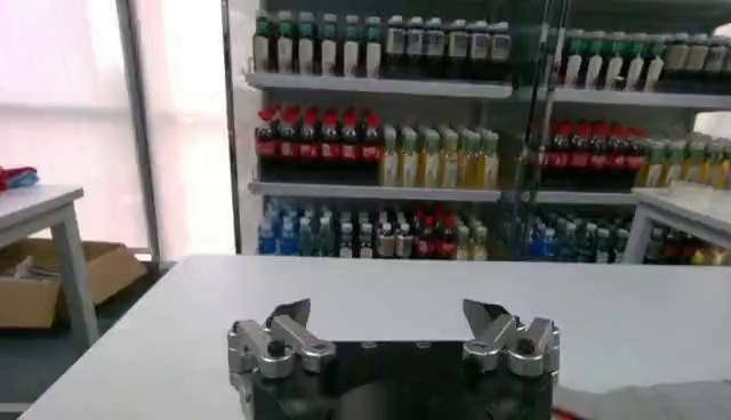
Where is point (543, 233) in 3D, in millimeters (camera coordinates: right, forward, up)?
(671, 1428, -71)

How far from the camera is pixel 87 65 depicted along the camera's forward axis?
1.76 m

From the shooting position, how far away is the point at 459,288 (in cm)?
52.8

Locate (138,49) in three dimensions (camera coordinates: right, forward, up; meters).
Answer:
(-1.065, 1.746, 0.772)

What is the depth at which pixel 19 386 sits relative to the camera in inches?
53.83

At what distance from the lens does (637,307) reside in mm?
497

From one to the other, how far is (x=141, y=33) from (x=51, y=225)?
4.085ft

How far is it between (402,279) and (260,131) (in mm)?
926

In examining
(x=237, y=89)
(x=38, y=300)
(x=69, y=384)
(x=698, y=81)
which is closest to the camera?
(x=69, y=384)

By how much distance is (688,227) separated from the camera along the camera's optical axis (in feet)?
3.42

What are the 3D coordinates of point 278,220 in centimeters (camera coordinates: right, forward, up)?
(-33.7, 143.9, -2.3)

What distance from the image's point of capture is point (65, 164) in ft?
6.23

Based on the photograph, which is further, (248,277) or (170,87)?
(170,87)

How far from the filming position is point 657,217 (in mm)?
1147

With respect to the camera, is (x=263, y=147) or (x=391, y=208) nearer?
(x=263, y=147)

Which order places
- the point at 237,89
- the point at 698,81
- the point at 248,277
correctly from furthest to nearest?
the point at 698,81, the point at 237,89, the point at 248,277

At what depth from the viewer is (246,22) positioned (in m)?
1.20

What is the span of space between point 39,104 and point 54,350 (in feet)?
3.82

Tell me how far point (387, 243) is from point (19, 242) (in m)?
1.96

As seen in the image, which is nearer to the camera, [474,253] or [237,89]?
[237,89]

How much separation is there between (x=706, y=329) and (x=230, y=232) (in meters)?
1.95

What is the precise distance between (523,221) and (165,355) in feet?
3.88

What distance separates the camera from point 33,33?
5.622 ft
